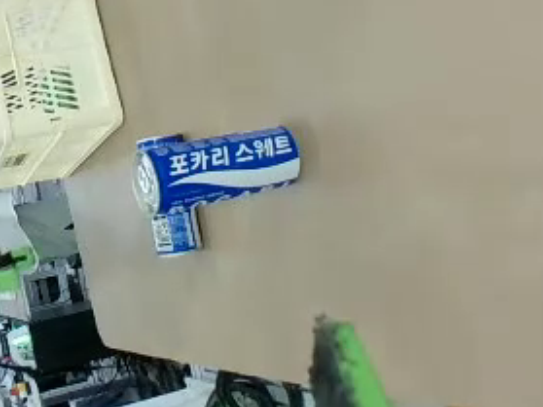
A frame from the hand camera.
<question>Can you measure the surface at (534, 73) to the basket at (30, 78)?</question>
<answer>27.2 inches.</answer>
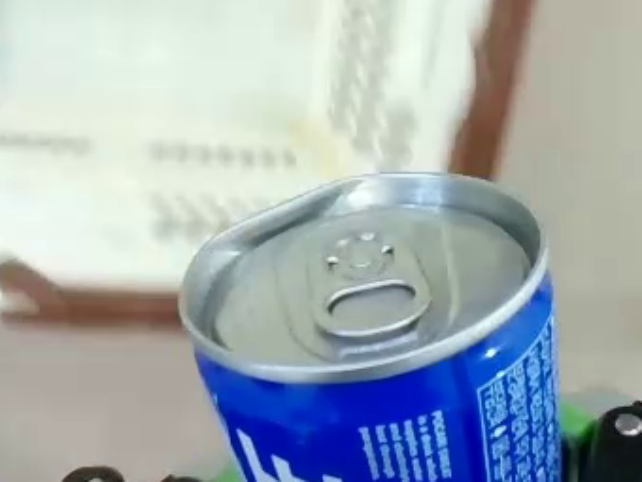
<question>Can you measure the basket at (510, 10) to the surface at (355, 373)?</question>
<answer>5.8 inches.</answer>
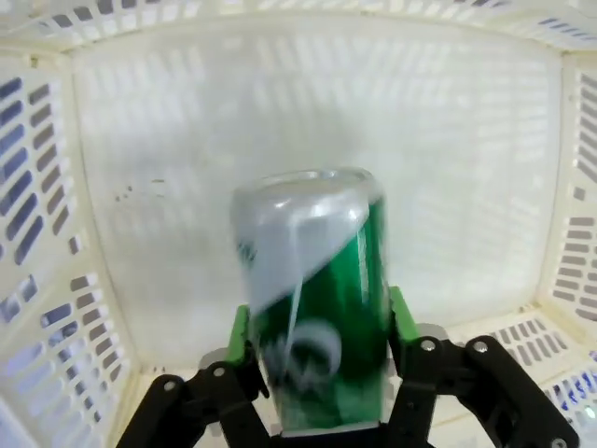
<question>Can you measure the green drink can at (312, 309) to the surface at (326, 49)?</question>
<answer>6.0 inches.</answer>
